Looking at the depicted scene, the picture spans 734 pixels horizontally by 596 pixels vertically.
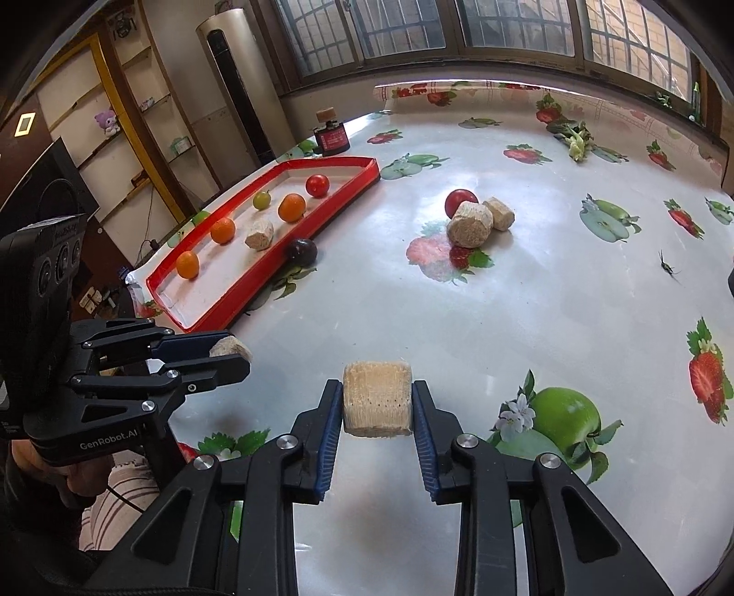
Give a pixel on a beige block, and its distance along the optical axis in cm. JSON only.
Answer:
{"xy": [376, 398], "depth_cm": 10.8}

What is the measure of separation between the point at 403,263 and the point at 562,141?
1.376 feet

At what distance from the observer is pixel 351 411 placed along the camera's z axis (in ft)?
0.350

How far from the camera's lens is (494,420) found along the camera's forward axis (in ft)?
0.459

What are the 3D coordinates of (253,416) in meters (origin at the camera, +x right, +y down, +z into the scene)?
(-0.083, 0.070, 0.174)

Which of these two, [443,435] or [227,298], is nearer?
[443,435]

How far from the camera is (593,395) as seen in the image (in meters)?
0.128

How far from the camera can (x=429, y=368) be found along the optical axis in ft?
0.557

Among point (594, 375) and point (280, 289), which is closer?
point (594, 375)

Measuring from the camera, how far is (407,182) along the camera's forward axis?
32.1 centimetres

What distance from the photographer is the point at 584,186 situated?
251 mm

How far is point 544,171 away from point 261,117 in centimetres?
196.0

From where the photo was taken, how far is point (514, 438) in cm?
13.0

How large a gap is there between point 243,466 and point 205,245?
38.8cm

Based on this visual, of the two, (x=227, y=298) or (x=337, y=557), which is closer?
(x=337, y=557)

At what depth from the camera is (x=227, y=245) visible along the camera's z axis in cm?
33.2

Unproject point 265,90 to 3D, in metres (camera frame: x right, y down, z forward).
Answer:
(-0.752, -1.566, 1.390)

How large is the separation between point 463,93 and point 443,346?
2.091 feet
